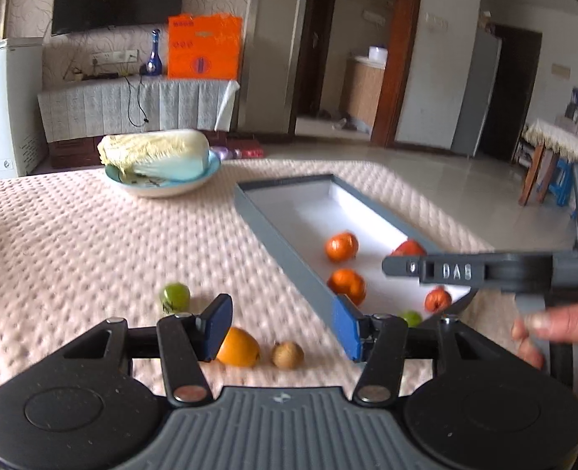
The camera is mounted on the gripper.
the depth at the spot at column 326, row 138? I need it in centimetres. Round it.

About 265 centimetres from the camera.

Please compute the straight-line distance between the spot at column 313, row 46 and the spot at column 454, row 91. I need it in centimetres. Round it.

approx 163 centimetres

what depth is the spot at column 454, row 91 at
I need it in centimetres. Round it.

The camera is 253 centimetres from the spot at column 454, row 91.

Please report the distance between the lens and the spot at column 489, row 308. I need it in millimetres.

321 millimetres.

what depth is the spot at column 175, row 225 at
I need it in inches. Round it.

16 inches from the camera.

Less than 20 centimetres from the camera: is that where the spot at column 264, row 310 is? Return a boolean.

False

